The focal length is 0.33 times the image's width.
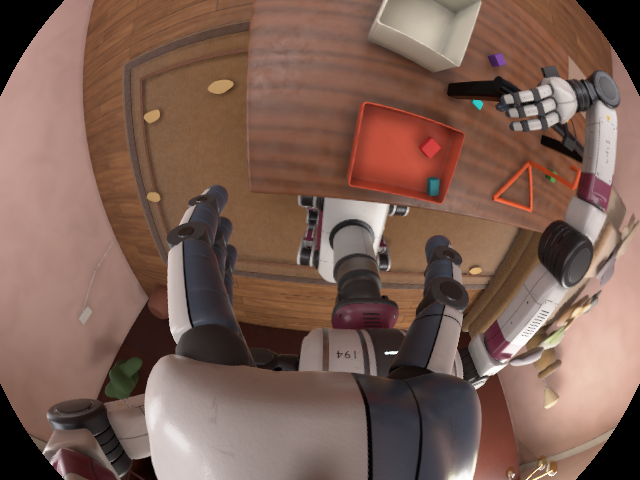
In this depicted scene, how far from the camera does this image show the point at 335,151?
0.484 meters

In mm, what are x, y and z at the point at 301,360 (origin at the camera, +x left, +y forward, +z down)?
(31, 313, 202)

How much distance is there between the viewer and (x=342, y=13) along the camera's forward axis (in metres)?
0.277

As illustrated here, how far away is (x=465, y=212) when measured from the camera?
1.807ft

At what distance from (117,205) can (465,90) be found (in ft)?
8.789

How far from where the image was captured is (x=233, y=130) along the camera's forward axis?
1.116 metres

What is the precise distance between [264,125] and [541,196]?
3.238ft

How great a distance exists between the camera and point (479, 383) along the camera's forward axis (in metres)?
0.294

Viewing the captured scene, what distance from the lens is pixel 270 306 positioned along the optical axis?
2.104 metres

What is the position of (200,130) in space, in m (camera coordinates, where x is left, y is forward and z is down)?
(0.784, 1.103, -0.719)

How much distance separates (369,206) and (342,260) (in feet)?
0.854

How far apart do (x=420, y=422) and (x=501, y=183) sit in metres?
0.752

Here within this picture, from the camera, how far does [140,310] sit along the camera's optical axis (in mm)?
2127

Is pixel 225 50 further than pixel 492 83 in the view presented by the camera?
Yes

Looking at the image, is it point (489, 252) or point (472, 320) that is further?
point (472, 320)

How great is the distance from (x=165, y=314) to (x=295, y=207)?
2095 mm

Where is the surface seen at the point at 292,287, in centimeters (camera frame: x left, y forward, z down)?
(25.4, 190.8, 43.9)

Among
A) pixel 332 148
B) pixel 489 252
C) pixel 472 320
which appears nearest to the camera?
pixel 332 148

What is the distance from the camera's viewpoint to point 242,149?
3.902 ft

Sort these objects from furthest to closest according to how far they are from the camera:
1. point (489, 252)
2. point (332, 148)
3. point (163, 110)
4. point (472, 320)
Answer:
point (472, 320) → point (489, 252) → point (163, 110) → point (332, 148)

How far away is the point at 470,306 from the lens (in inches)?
80.94

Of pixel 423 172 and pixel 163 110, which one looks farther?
pixel 163 110

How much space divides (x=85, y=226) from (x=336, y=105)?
103.55 inches
